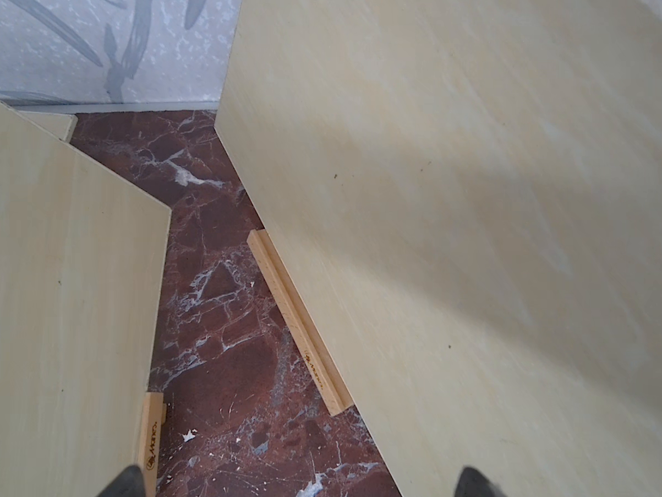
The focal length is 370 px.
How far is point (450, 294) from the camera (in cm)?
23.2
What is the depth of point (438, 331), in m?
0.247
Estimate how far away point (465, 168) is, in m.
0.204
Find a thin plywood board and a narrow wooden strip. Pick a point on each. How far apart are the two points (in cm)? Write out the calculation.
Thin plywood board: at (546, 205), depth: about 17.7 cm
Narrow wooden strip: at (304, 331), depth: about 36.2 cm
Difference in the image plane: about 14.0 cm
Depth difference = 36.2 - 17.7 = 18.5 cm
Straight-line distance = sqrt(difference in the image plane^2 + depth difference^2) = sqrt(14.0^2 + 18.5^2) = 23.2 cm
